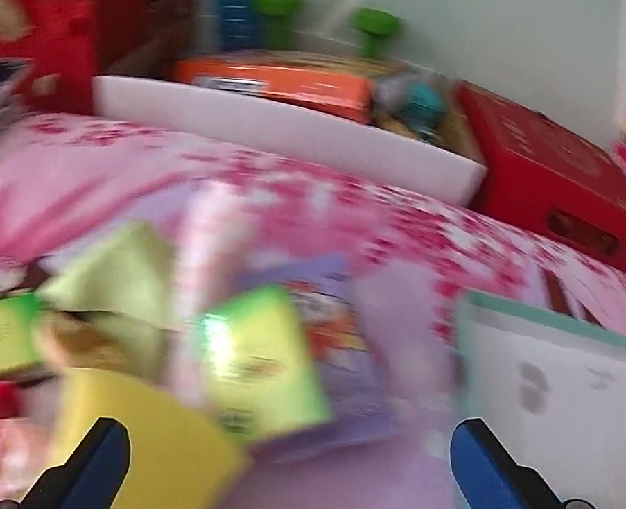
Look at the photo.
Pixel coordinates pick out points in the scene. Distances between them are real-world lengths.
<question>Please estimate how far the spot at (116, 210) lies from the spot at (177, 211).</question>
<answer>1.8 inches</answer>
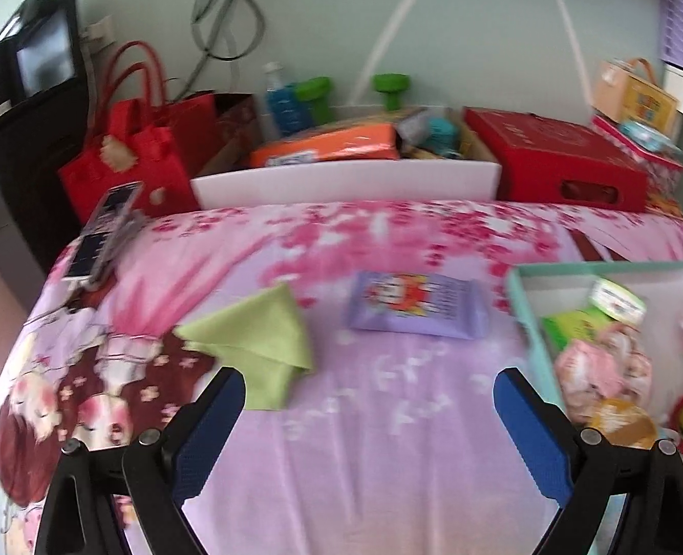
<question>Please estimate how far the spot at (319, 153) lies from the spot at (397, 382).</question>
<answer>12.1 inches</answer>
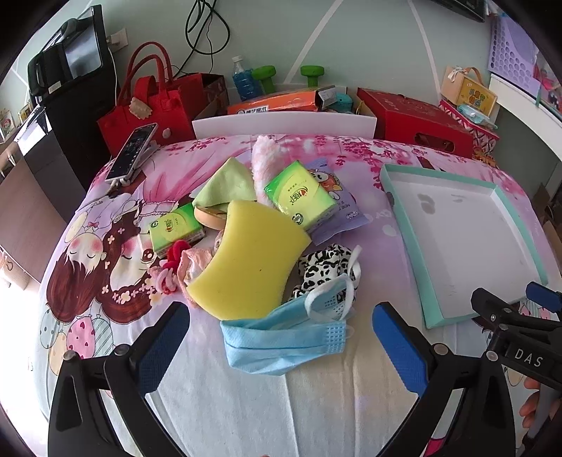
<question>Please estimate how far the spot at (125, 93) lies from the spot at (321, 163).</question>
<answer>22.0 inches</answer>
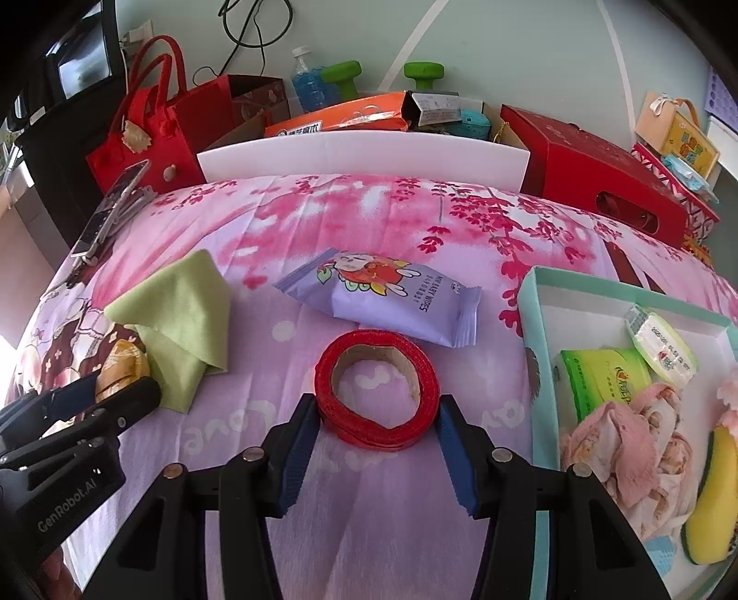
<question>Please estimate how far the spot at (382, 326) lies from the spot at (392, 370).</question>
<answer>0.9 inches</answer>
